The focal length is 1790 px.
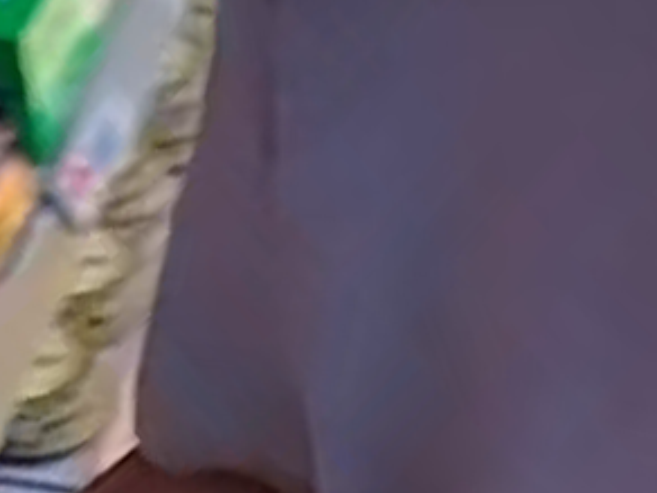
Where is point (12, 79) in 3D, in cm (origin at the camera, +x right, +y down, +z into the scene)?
(-18.4, -9.7, 103.2)

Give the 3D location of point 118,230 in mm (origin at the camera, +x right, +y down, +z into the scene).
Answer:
(-160, -12, 1365)

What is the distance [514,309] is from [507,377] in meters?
0.014

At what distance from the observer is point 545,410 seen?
303mm

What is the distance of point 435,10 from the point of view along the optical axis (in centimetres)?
30.5

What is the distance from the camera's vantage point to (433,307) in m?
0.326

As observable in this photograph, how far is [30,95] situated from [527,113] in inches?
31.14

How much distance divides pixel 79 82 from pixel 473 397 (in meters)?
0.821

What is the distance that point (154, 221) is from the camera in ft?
4.672

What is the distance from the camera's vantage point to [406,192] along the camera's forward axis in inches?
12.77

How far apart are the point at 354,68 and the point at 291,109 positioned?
0.069 feet

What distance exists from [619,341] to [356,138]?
0.070 meters

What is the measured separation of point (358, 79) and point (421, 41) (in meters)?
0.019

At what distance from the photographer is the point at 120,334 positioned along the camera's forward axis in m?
1.350

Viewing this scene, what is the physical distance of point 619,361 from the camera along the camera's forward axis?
0.285 metres

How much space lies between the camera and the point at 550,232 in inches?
11.52

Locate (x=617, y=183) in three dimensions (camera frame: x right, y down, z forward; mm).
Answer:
(43, -9, 276)

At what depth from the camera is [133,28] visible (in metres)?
1.197
